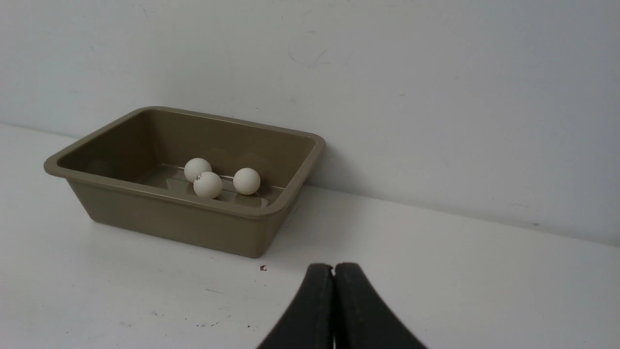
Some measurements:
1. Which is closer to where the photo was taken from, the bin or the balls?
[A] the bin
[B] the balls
[A]
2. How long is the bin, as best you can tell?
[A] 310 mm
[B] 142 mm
[A]
